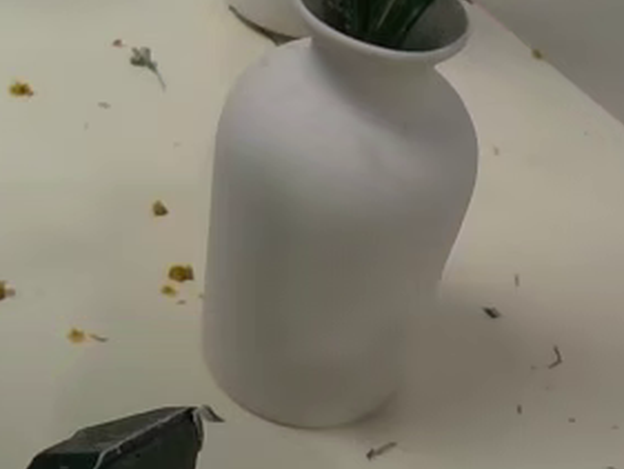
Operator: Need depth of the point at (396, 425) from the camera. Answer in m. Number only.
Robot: 0.298
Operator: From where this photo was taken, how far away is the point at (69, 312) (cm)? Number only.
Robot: 31.2
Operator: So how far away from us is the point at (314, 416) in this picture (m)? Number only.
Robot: 0.285
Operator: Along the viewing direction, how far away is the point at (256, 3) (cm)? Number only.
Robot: 45.0
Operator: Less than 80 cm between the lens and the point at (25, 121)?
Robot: Yes.
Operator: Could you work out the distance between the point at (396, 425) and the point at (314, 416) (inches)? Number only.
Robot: 1.2
